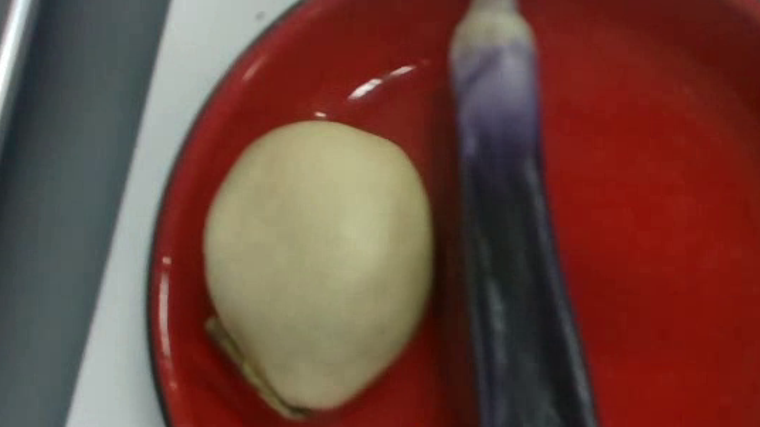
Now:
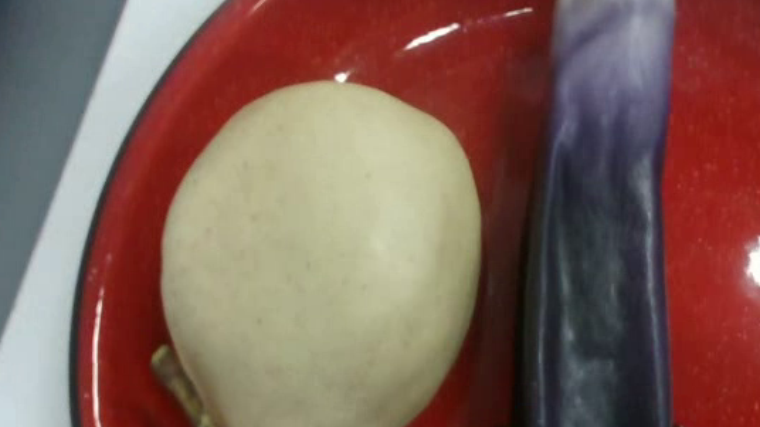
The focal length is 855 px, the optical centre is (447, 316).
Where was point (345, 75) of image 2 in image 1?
[318, 115]
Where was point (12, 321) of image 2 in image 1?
[97, 319]
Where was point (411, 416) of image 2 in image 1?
[391, 352]
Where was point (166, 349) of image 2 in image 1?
[214, 319]
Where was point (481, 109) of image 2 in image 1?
[426, 125]
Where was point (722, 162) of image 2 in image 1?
[607, 146]
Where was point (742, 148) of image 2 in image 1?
[621, 133]
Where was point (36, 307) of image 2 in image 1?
[114, 306]
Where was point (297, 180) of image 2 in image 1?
[291, 194]
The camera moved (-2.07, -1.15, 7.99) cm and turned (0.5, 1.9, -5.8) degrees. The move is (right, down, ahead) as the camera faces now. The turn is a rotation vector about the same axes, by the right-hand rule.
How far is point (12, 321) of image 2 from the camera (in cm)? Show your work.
In image 1: (97, 319)
Lens distortion: small
With the camera's turn undone = (97, 319) rotated by (-0.5, -1.9, 5.8) degrees = (65, 289)
Disparity in x = 65 − 12 = 53 px
Pixels from centre = 65 − 447 = -382 px
Depth = (focal length × move right − pixels from centre × move ahead) / disparity = (855 × (-2.07) − (-382) × 7.99) / 53 = (-1769.85 − (-3052.18)) / 53 = 1282.33 / 53 = 24.2 cm
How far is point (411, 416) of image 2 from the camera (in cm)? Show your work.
In image 1: (391, 352)
Lens distortion: small
With the camera's turn undone = (391, 352) rotated by (-0.5, -1.9, 5.8) degrees = (359, 352)
Disparity in y = 352 − 416 = -64 px
Pixels from centre = 352 − 316 = 36 px
Depth = (focal length × move down − pixels from centre × move ahead) / disparity = (855 × (-1.15) − 36 × 7.99) / (-64) = (-983.25 − 287.64) / (-64) = -1270.89 / (-64) = 19.9 cm
